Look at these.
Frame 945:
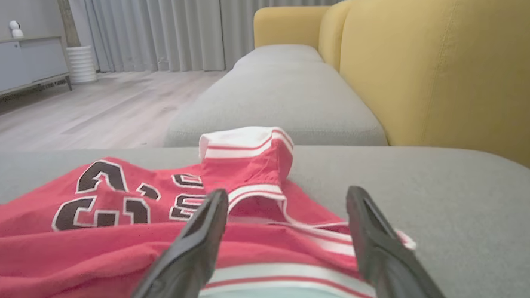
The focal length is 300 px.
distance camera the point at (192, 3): Approximately 3633 mm.
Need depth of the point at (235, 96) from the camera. Approximately 870 mm.
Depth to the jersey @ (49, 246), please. Approximately 238 mm.
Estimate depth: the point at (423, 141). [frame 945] Approximately 618 mm.
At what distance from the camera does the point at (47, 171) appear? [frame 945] Approximately 430 mm.
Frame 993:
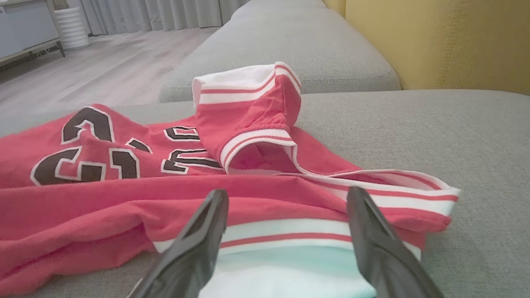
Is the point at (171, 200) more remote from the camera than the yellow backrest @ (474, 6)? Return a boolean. False
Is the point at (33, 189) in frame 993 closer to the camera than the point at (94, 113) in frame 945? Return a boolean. True
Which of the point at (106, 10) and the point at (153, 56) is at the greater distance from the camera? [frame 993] The point at (106, 10).
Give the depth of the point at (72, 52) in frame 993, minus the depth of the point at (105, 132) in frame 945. 1232 mm.
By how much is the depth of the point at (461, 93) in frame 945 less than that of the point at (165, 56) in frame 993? 1916 mm.
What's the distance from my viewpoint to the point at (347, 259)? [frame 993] Approximately 165 mm.
